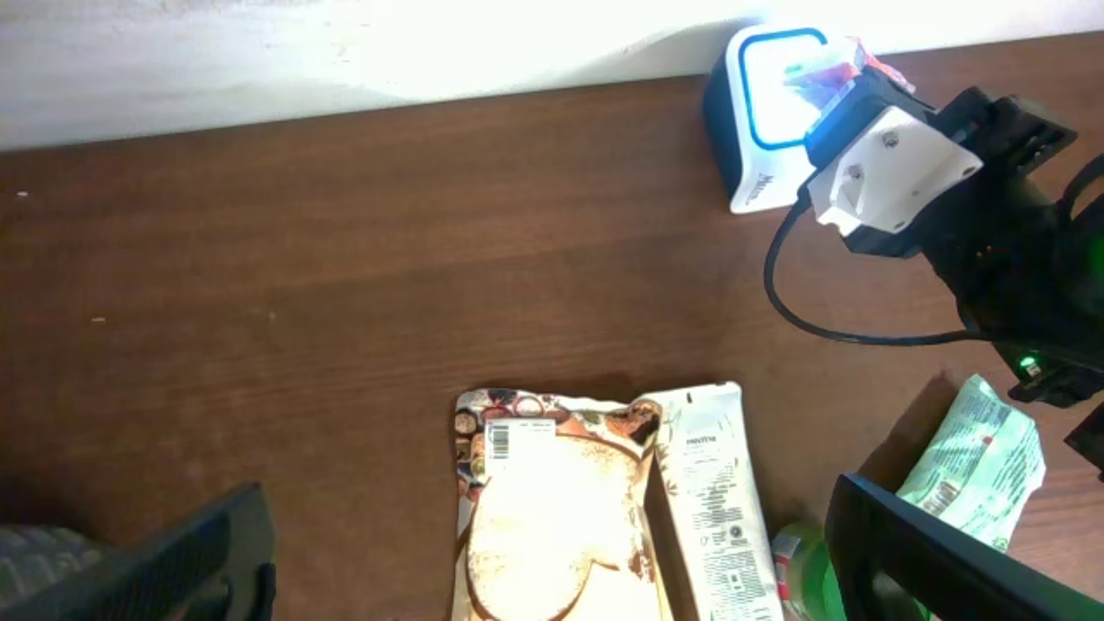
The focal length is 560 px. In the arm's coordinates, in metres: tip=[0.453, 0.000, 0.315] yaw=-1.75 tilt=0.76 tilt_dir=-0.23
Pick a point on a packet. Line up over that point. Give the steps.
Packet: at (554, 451)
Going straight down, the gripper lands at: (528, 491)
Offset right in the image ≈ 0.017 m
Offset up in the image ≈ 0.028 m
Image right, in the arm's axes = (cos(yaw), sin(yaw)) = (cos(-1.75), sin(-1.75)) = (-0.178, -0.984)
Image up, in the arm's axes = (-sin(yaw), cos(yaw)) = (0.984, -0.178)
Move = offset right × image right + offset up × image up = 0.017 × (-0.178, -0.984) + 0.028 × (0.984, -0.178) = (0.025, -0.022) m
Goal = tip + move = (0.453, 0.000) + (0.025, -0.022) = (0.478, -0.022) m
Distance to move = √(0.025² + (-0.022)²) = 0.033 m
Lined up before moving (within 0.02 m)? 0.033 ≥ 0.02, so no
